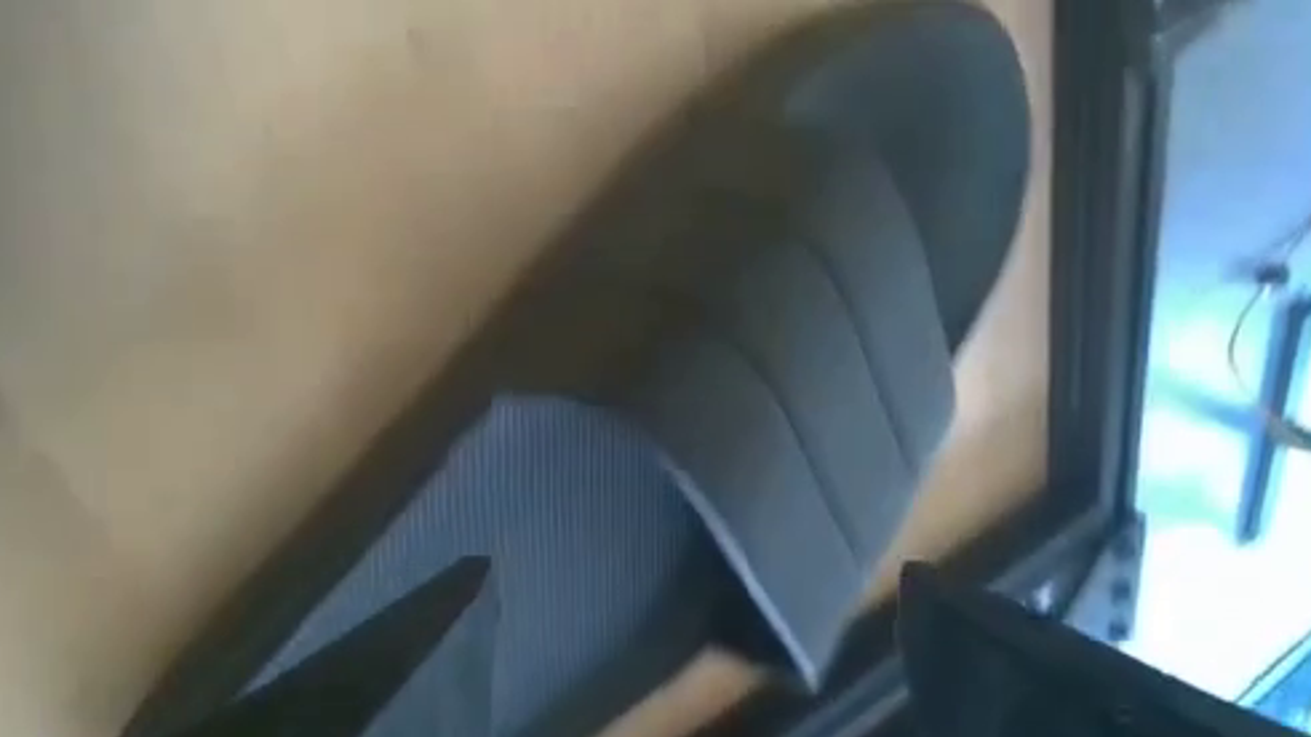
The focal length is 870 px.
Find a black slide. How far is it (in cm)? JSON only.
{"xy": [634, 506], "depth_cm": 19.1}
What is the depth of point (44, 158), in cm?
12.8
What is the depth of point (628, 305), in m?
0.160
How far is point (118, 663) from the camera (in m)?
0.164
